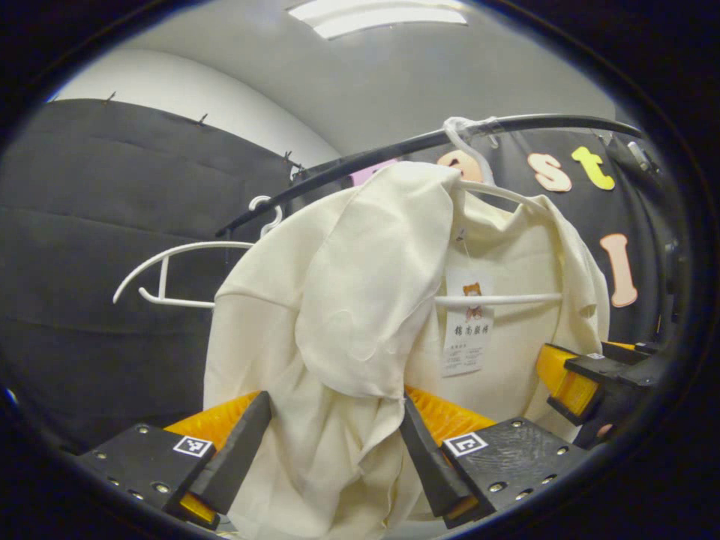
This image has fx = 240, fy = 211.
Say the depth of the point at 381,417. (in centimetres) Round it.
approximately 12cm
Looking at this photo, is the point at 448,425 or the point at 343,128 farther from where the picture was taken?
the point at 343,128
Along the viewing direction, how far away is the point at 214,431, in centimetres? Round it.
approximately 7cm
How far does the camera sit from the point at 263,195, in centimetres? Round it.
approximately 108cm
